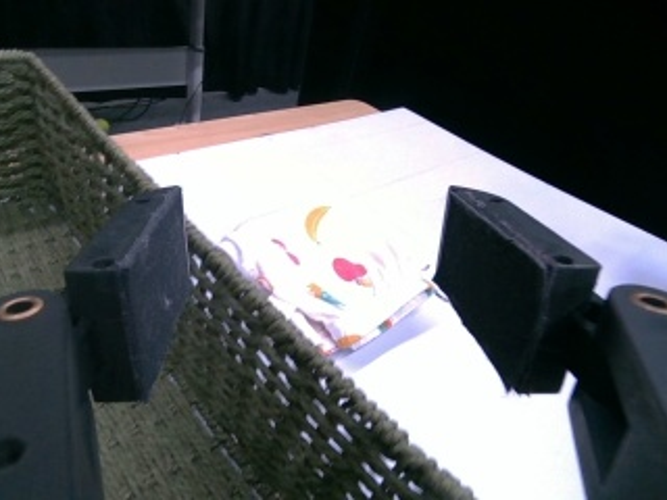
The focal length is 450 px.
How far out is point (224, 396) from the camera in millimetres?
219

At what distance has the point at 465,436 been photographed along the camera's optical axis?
0.937 ft

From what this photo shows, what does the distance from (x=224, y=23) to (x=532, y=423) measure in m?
2.128

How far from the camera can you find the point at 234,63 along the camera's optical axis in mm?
2161

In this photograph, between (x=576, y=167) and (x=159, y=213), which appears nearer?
(x=159, y=213)

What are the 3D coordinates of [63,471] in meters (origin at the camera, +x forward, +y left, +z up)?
(0.044, 0.028, -0.023)

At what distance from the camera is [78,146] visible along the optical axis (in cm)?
26.3

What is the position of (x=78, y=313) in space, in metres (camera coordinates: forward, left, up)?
(0.071, 0.042, -0.011)

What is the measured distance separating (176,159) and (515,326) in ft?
1.442

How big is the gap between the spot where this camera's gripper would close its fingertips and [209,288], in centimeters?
9.9

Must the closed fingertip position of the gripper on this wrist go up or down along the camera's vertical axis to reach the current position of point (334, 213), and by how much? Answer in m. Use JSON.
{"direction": "up", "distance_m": 0.029}

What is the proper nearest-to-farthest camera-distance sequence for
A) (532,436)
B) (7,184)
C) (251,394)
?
(251,394) → (532,436) → (7,184)

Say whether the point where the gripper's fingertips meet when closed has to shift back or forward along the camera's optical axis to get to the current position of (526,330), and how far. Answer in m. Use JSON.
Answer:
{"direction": "back", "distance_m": 0.022}

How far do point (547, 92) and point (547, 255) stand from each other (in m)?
1.087

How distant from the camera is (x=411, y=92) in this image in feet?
4.273

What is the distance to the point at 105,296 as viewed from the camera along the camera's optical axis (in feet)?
0.232

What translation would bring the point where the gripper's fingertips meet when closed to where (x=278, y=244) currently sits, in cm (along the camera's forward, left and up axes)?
(24.4, 3.9, 0.0)

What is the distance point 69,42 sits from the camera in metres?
1.454

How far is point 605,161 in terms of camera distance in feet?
3.134

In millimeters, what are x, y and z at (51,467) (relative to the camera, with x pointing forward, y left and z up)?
(45, 30, -23)

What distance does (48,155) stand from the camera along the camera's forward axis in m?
0.316

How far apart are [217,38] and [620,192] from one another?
69.10 inches

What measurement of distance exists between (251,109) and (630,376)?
240.4 centimetres

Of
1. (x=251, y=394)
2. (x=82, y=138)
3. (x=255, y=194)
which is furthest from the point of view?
(x=255, y=194)

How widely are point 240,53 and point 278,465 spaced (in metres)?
2.242

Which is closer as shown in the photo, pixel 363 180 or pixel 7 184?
pixel 7 184

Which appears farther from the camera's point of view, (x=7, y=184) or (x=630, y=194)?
(x=630, y=194)
